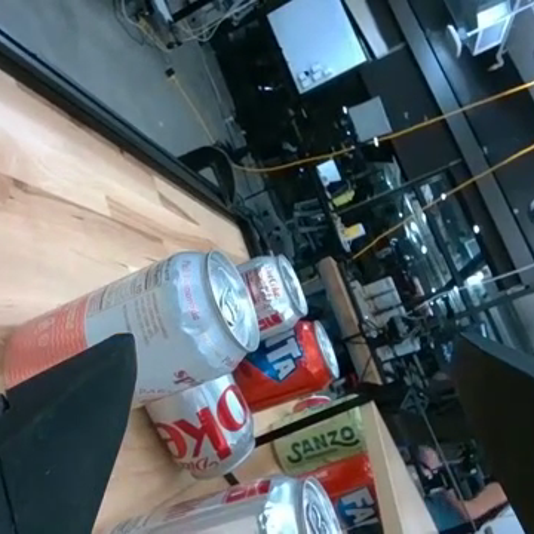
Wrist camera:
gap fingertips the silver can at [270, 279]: 26 centimeters
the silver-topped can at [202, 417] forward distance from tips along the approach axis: 18 centimeters
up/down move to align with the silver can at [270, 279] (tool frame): Down: 8 centimeters
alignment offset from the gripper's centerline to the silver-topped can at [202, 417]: Left: 4 centimeters, down: 15 centimeters
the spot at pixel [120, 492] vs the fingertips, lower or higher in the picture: Lower
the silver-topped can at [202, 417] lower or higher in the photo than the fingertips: Lower
